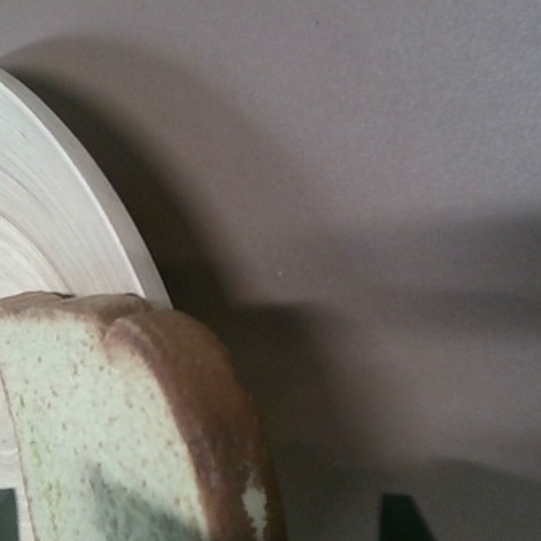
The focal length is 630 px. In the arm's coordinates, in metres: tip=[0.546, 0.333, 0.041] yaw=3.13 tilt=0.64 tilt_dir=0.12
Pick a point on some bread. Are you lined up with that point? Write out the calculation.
Bread: at (150, 487)
Where the gripper would land if it went straight down: (204, 511)
Offset right in the picture: about 0.002 m
Offset up in the picture: about 0.016 m
Picture right, in the arm's axes = (cos(yaw), sin(yaw)) = (cos(3.13), sin(3.13)) = (-1.000, 0.012)
Picture up, in the arm's axes = (-sin(yaw), cos(yaw)) = (-0.012, -1.000)
Move = offset right * picture right + offset up * picture up = 0.002 * (-1.000, 0.012) + 0.016 * (-0.012, -1.000) = (-0.002, -0.016) m
Target = tip + move = (0.546, 0.333) + (-0.002, -0.016) = (0.544, 0.317) m
Distance to move = sqrt((-0.002)^2 + (-0.016)^2) = 0.016 m
Lined up (within 0.02 m)? 0.016 < 0.02, so yes
